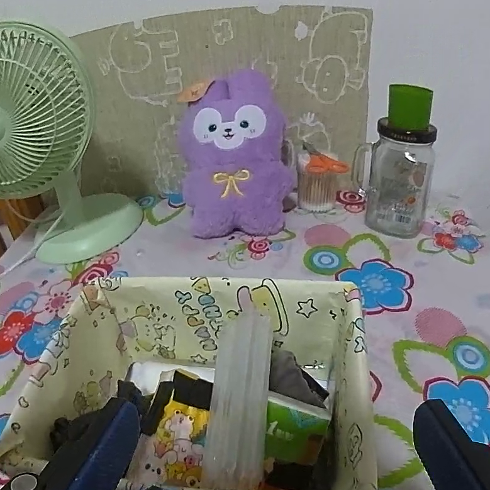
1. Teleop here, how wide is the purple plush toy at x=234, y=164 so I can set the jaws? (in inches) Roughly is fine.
About 5 in
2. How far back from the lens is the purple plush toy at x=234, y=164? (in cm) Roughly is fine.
About 44 cm
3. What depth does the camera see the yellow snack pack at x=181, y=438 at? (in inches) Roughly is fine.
About 8 in
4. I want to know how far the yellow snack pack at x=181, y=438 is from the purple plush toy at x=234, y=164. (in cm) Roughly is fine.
About 33 cm
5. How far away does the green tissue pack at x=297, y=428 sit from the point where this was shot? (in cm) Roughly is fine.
About 21 cm
